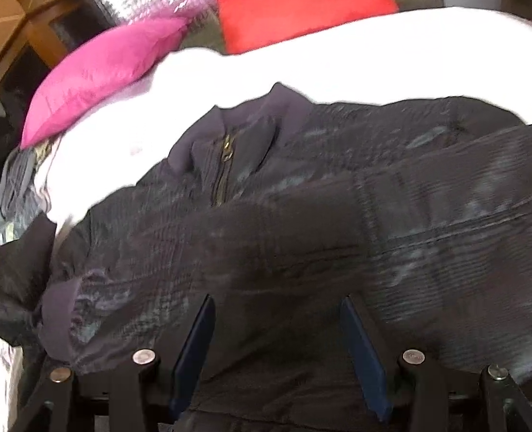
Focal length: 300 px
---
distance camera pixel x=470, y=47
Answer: 270 mm
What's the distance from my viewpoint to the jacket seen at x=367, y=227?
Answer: 165 mm
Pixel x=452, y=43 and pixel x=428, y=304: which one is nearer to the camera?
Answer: pixel x=428, y=304
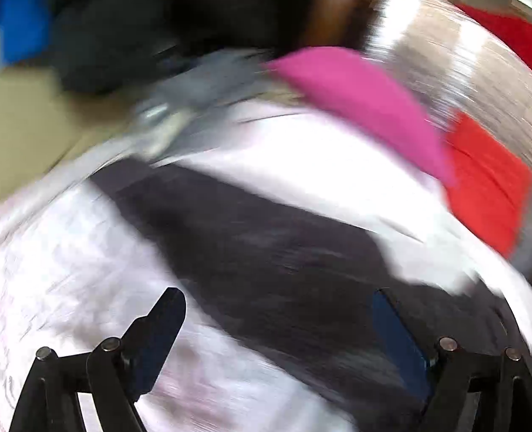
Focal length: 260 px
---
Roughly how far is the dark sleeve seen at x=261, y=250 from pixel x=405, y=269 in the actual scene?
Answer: 263 mm
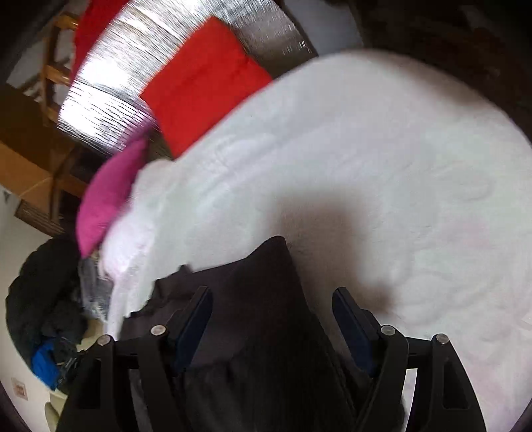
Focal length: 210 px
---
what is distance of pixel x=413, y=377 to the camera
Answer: 88 mm
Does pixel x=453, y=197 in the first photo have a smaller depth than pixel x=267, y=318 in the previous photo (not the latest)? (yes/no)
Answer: yes
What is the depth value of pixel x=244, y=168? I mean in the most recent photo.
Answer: 278 mm
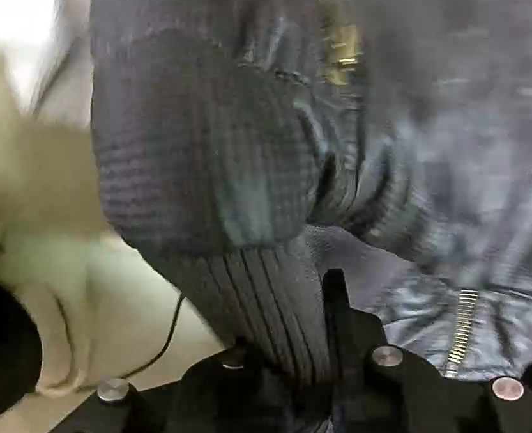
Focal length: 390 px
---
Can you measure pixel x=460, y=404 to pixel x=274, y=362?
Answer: 39 mm
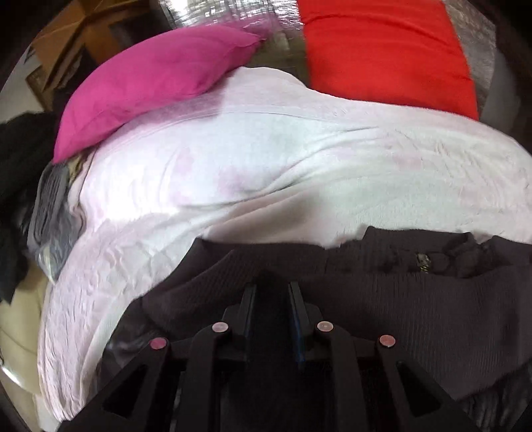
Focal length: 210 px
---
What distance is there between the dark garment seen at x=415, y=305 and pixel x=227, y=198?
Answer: 192 mm
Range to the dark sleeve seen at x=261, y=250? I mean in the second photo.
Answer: 239 mm
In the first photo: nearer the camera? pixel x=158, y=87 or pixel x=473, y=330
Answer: pixel x=473, y=330
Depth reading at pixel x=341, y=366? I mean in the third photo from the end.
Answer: 123 mm
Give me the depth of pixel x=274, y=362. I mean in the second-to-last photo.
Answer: 79 mm
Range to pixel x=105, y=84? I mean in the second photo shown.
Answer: 250 mm
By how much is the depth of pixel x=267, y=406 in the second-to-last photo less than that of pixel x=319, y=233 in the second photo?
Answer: 186 mm
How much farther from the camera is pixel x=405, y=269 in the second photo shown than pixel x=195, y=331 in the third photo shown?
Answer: 279 mm
